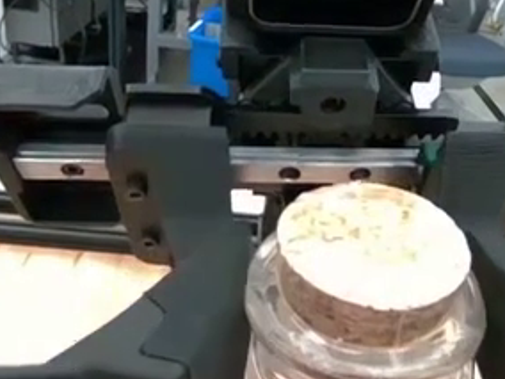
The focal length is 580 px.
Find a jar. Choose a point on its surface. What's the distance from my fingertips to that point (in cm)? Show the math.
Where the fingertips would meet: at (362, 252), depth ~ 10.9 cm
Jar: at (365, 312), depth ~ 8.1 cm
Ahead = object depth - fingertip depth = 8.1 - 10.9 = -2.8 cm
Right of the fingertips ~ -0.2 cm
Down from the fingertips ~ 0.4 cm
Total distance = sqrt(ahead**2 + right**2 + down**2) = sqrt((-2.8)**2 + (-0.2)**2 + 0.4**2) = 2.8 cm
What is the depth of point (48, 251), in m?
0.625
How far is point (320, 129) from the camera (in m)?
0.158
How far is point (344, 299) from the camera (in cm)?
8.1
